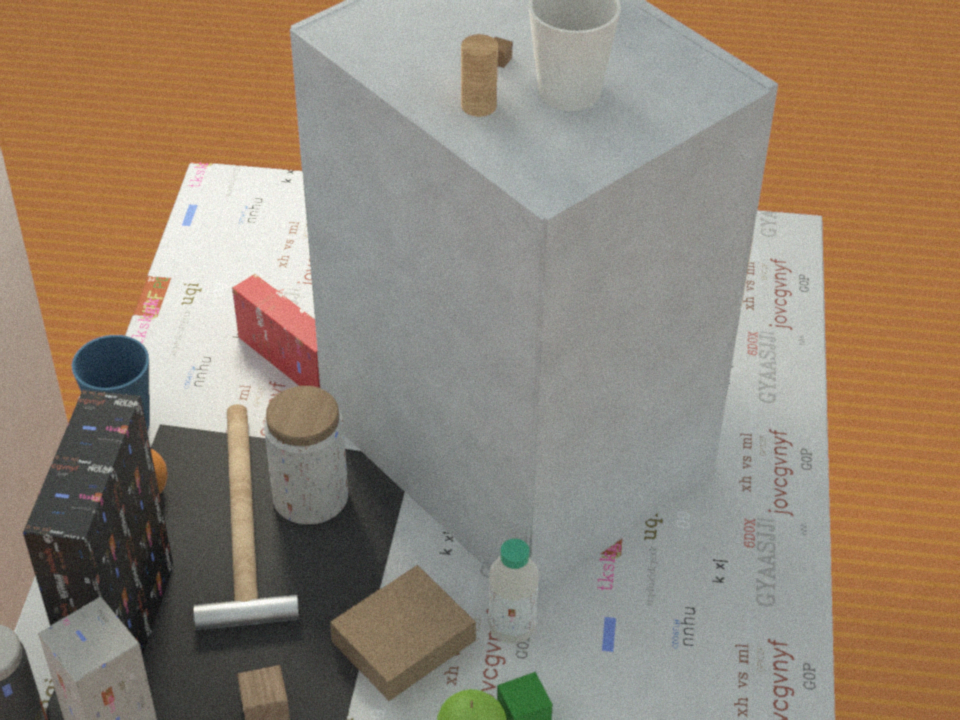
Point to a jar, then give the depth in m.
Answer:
(306, 454), 1.859 m

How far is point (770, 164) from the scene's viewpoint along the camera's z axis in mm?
3748

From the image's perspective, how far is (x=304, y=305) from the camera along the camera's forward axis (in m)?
2.201

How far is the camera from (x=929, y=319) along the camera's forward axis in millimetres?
3416

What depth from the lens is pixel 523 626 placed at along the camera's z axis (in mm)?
1824

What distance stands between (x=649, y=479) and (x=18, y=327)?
1.126 m

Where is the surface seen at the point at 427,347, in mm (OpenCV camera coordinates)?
(-54, -13, 1765)

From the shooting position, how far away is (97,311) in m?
3.411

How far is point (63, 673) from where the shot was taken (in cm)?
159.7

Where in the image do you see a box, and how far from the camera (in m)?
(277, 330), 2.065 m

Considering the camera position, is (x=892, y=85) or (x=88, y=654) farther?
(x=892, y=85)

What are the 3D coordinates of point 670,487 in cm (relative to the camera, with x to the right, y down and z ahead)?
(21.7, 14.5, 195.4)

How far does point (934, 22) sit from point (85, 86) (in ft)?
6.603

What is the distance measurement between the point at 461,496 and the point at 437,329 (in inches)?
9.12

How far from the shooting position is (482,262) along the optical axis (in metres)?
1.593

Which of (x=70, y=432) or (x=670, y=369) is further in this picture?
(x=670, y=369)

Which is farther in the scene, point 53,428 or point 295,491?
point 53,428

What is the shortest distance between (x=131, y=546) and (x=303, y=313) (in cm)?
43.3

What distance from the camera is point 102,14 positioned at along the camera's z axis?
4.118 m
